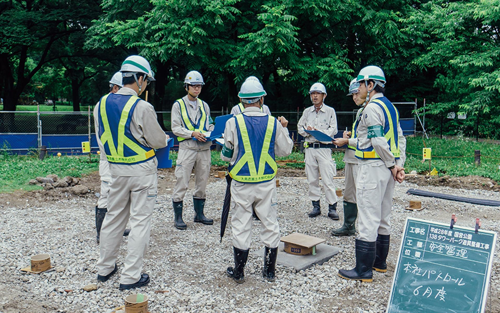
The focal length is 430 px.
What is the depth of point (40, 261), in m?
4.65
